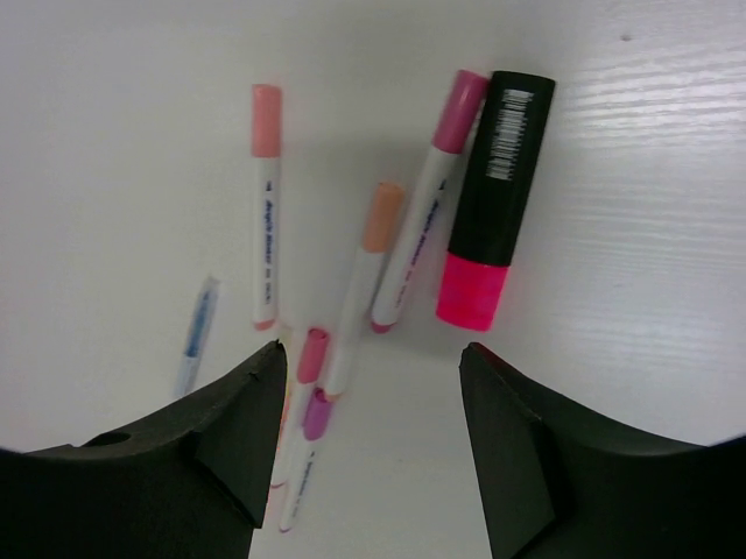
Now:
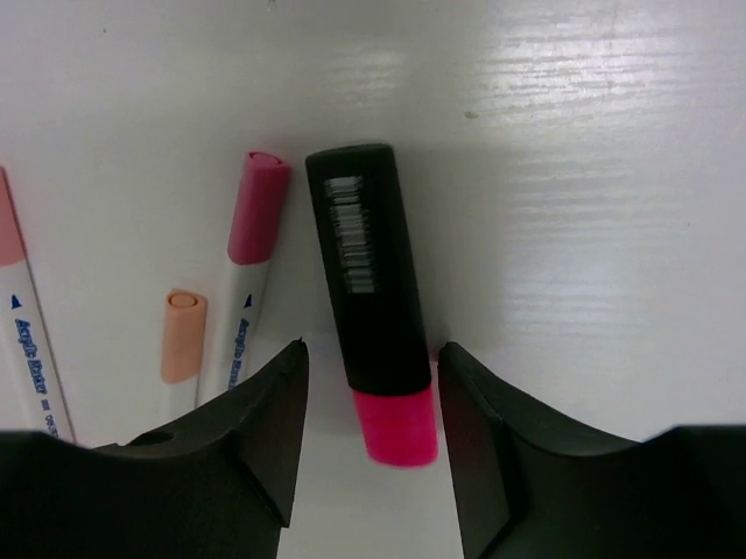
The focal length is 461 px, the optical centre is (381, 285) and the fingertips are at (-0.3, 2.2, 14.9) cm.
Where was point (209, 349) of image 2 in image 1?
[401, 227]
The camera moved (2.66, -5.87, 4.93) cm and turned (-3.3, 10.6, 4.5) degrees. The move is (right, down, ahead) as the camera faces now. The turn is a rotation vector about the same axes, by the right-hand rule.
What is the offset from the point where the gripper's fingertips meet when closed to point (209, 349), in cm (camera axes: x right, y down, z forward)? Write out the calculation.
Match in image 1: (401, 227)
Lens distortion: small
Without the rotation = (401, 227) rotated by (3.3, -10.6, -4.5) degrees = (309, 201)
Shift in y = 201 - 349 = -148 px
Pixels from centre = 201 - 285 = -84 px
Depth = (focal length * move down - pixels from centre * move ahead) / shift = (461 * (-5.87) - (-84) * 4.93) / (-148) = (-2706.07 - (-414.12)) / (-148) = -2291.95 / (-148) = 15.5 cm
Right of the camera = (x - centre x) * depth / focal length = (209 - 381) * 15.5 / 461 = -5.8 cm
Down from the camera = (y - centre y) * depth / focal length = (349 - 285) * 15.5 / 461 = 2.2 cm
From the fingertips = (right, down, depth) - fingertips = (-5.8, 2.2, 15.5) - (-0.3, 2.2, 14.9) = (-5.5, 0.0, 0.6) cm
Between the fingers? no
